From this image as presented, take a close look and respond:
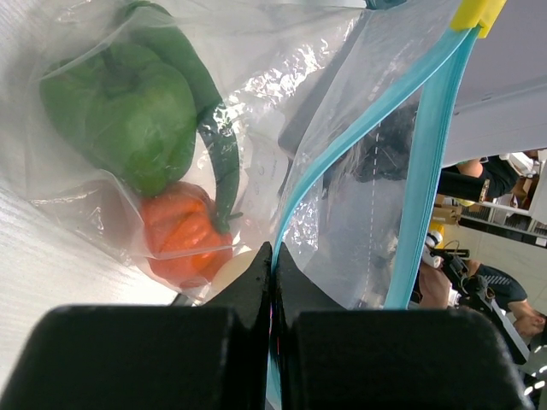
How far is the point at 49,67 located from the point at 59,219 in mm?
94

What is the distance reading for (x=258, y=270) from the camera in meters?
0.108

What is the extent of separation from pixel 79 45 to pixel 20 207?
0.339 ft

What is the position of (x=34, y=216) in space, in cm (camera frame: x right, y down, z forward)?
(-15.1, 0.9, 21.1)

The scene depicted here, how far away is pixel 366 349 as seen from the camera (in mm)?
32

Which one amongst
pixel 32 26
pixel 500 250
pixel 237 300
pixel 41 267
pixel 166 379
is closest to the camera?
pixel 166 379

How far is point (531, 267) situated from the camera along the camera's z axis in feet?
11.994

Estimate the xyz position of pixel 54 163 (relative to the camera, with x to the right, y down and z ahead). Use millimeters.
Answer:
(-136, -24, 207)

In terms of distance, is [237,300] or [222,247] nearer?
[237,300]

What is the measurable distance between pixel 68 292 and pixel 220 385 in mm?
257

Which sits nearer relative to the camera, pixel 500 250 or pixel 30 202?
pixel 30 202

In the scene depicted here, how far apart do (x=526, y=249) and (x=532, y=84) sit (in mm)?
3932

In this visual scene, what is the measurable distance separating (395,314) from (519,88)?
28.72 inches

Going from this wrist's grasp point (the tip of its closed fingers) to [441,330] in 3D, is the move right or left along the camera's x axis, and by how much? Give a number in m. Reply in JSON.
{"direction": "right", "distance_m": 0.019}

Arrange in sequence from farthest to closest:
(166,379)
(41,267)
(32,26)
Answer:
1. (41,267)
2. (32,26)
3. (166,379)

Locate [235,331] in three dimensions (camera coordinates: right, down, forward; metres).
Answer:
(-0.005, 0.016, 0.042)

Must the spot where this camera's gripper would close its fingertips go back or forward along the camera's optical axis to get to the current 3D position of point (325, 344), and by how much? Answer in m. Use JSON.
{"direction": "back", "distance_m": 0.116}

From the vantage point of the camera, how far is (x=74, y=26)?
200mm

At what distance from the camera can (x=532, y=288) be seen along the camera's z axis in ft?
12.092

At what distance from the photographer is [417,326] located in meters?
0.033

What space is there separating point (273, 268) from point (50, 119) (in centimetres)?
17.4

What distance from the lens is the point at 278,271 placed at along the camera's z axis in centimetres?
10.8

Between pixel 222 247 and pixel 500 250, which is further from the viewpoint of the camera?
pixel 500 250

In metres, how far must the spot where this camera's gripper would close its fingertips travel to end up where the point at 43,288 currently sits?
0.176

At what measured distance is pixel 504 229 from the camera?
12.229 ft

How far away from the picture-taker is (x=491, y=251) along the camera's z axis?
12.647 ft

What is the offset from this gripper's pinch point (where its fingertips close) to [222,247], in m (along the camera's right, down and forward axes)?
(-0.035, 0.014, 0.093)
